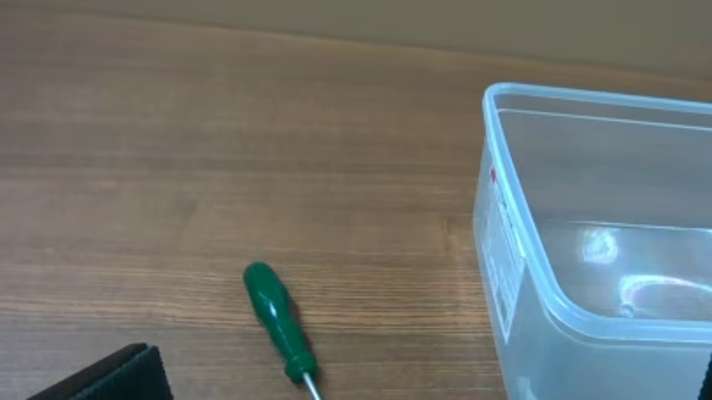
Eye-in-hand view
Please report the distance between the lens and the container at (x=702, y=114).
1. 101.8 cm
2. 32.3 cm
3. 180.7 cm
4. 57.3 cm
2. 32.3 cm

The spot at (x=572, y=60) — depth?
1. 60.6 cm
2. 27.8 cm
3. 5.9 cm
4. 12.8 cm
1. 60.6 cm

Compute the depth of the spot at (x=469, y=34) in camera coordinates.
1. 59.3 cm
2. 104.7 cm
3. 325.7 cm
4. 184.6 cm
1. 59.3 cm

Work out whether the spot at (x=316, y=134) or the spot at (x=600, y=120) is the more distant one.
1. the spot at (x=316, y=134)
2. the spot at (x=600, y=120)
1. the spot at (x=316, y=134)

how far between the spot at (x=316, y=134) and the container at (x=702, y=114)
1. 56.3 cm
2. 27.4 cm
2. 27.4 cm

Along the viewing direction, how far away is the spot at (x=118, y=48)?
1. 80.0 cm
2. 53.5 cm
2. 53.5 cm

